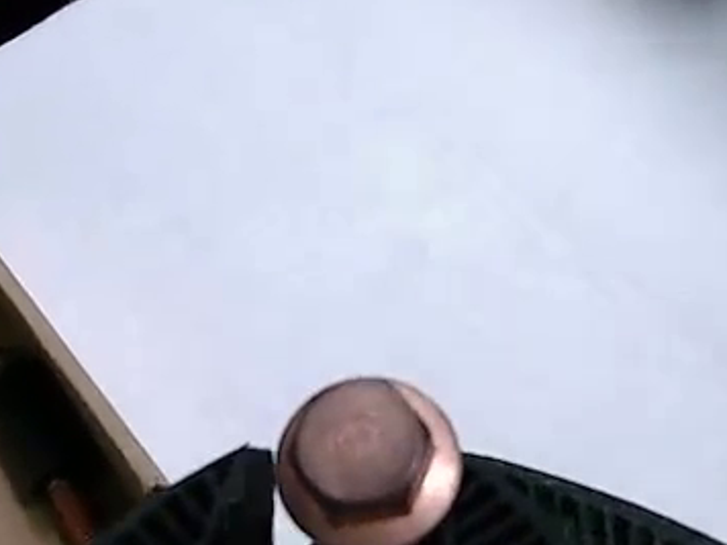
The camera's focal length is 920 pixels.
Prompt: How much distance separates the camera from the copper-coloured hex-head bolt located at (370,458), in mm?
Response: Roughly 123 mm.

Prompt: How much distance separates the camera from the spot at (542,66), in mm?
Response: Roughly 350 mm.

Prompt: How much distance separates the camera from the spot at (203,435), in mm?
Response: Roughly 271 mm.

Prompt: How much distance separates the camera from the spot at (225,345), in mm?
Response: Roughly 288 mm.

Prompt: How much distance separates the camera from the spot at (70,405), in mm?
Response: Roughly 256 mm.

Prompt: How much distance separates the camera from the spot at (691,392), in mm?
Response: Roughly 272 mm.

